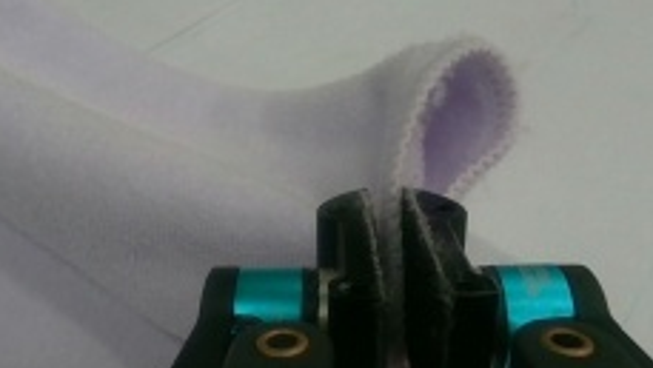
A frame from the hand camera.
Between point column 186, row 261 and point column 374, row 47, what's the distance?
[1] 66.9 centimetres
[2] 142.3 centimetres
[3] 31.5 centimetres
[4] 14.8 centimetres
Answer:
[4] 14.8 centimetres
Between point column 474, row 315 and point column 118, row 152, what's the distance?
[1] 10.1 centimetres
[2] 4.0 centimetres
[3] 6.4 centimetres
Answer:
[1] 10.1 centimetres
Between point column 634, row 166 and point column 489, row 335, what's the distance?
[1] 16.9 centimetres
[2] 70.4 centimetres
[3] 34.5 centimetres
Answer:
[1] 16.9 centimetres
In terms of depth, which comes first from the camera: point column 634, row 166 or point column 474, row 315?
[1] point column 474, row 315
[2] point column 634, row 166
Answer:
[1] point column 474, row 315
What is the distance between the camera and point column 326, row 64?
[1] 50.6 centimetres
[2] 25.7 centimetres
[3] 36.1 centimetres
[4] 70.9 centimetres
Answer:
[2] 25.7 centimetres
